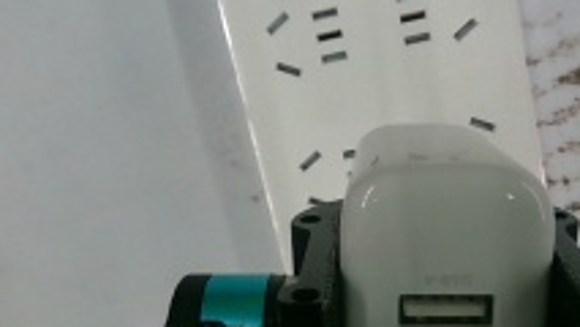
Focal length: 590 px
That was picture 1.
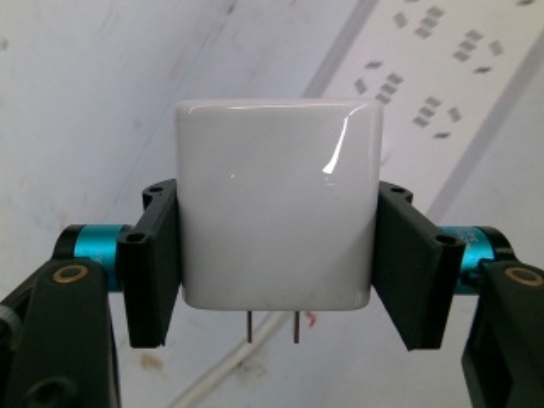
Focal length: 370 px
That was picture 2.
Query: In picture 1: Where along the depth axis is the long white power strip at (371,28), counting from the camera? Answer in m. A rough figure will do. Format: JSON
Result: {"estimate_m": 0.18}
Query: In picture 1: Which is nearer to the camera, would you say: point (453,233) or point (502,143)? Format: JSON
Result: {"estimate": "point (453,233)"}
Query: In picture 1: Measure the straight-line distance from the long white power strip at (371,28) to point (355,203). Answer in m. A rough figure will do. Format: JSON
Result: {"estimate_m": 0.10}
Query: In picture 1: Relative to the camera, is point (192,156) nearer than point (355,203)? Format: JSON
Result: {"estimate": false}
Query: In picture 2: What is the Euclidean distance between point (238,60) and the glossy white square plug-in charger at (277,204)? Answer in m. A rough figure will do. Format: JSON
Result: {"estimate_m": 0.17}
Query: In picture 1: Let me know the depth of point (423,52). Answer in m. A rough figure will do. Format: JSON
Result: {"estimate_m": 0.18}
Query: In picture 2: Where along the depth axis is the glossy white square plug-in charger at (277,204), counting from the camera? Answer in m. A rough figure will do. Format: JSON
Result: {"estimate_m": 0.09}
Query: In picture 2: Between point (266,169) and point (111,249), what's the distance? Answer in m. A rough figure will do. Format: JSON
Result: {"estimate_m": 0.04}
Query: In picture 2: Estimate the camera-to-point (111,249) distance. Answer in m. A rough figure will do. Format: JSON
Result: {"estimate_m": 0.08}
